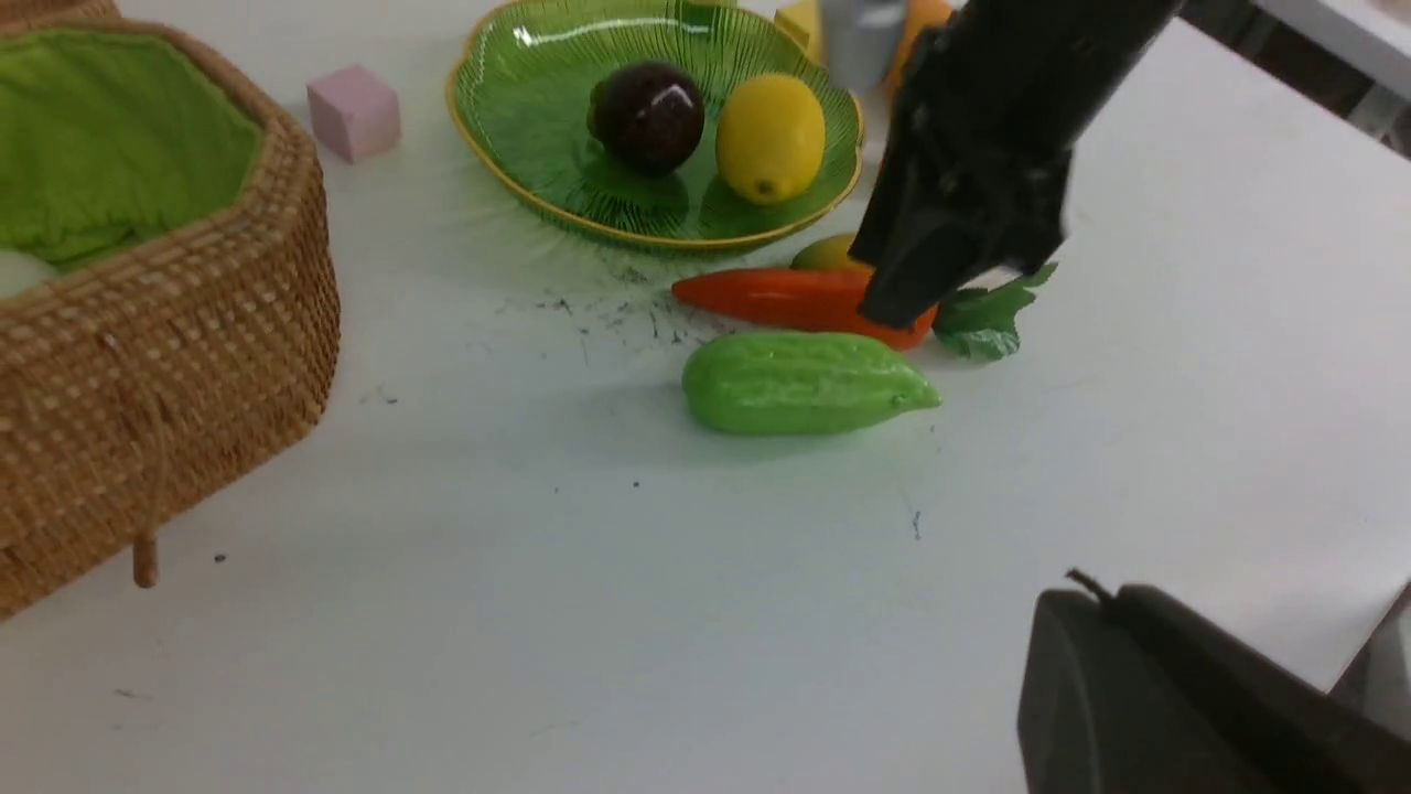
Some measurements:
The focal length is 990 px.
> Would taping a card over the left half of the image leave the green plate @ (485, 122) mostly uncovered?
no
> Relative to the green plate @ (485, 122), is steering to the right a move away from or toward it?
away from
